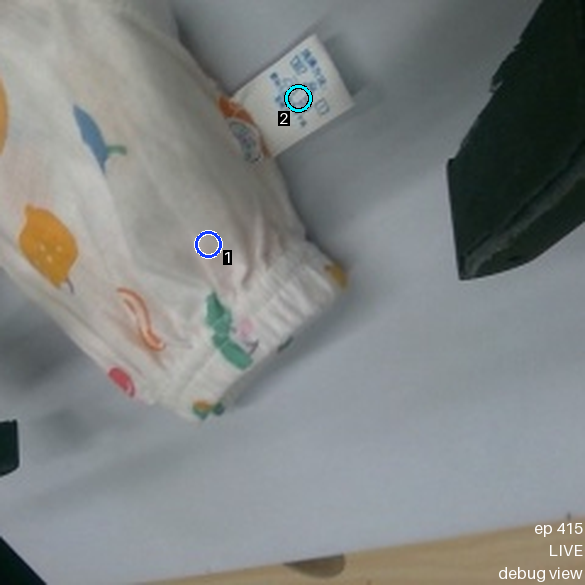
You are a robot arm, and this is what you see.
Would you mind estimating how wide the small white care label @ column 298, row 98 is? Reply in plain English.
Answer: The width across the small white care label @ column 298, row 98 works out to 27 mm.
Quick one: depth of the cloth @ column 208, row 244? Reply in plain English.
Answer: Judging by eye, the cloth @ column 208, row 244 is 147 mm from the camera.
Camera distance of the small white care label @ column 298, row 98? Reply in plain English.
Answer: The estimated depth of the small white care label @ column 298, row 98 from the camera is 143 mm.
